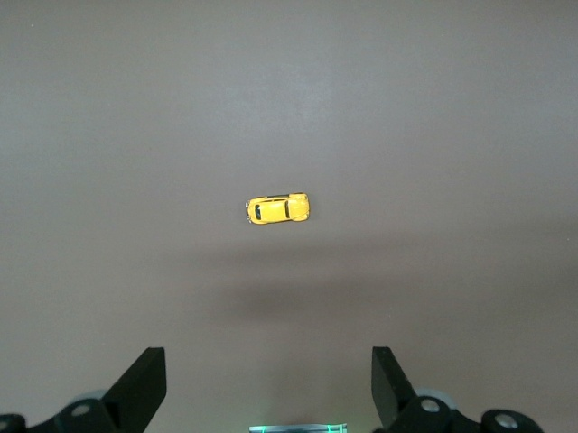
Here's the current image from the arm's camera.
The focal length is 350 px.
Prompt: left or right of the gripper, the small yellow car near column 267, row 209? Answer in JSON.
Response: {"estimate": "left"}

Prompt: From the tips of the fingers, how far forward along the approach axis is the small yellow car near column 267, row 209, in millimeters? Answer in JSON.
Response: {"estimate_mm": 433}

